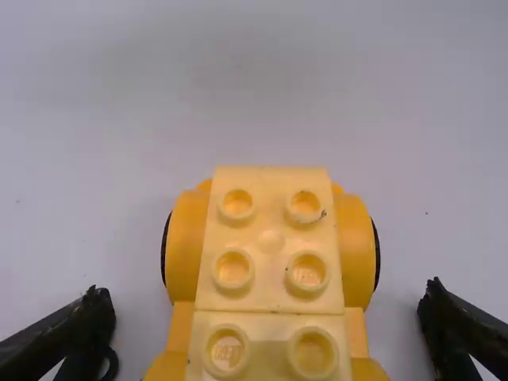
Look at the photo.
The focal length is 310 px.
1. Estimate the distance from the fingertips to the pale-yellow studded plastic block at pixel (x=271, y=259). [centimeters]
3.2 cm
